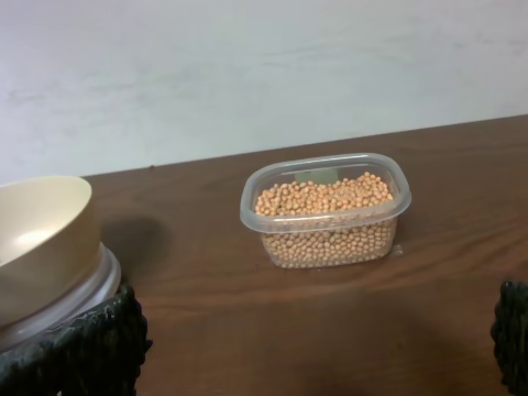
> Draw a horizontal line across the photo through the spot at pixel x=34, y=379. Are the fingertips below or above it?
Above.
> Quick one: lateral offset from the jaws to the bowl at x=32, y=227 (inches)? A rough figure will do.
left 12
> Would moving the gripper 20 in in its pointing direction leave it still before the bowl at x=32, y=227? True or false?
False.
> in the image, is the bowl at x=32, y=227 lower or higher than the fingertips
Higher.
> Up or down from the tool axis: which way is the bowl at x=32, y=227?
down
